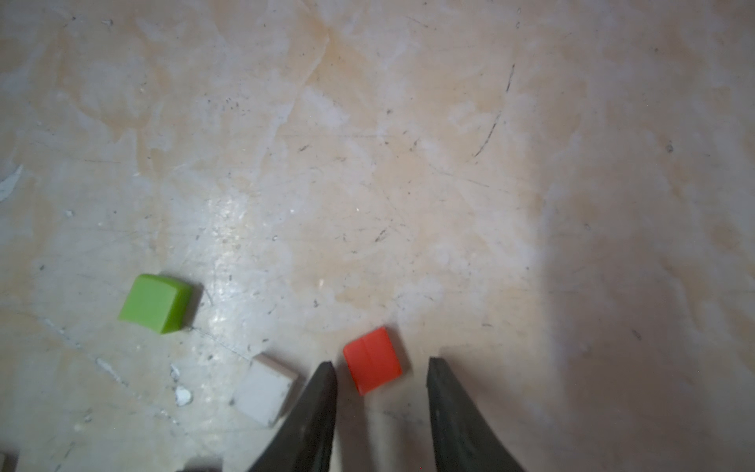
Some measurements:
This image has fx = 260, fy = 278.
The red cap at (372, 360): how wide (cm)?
Around 1.8 cm.

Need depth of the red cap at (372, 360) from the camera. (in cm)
Around 9.5 cm.

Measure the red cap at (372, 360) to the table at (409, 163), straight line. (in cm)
Around 7.6 cm.

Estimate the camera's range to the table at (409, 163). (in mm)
Around 116 mm.

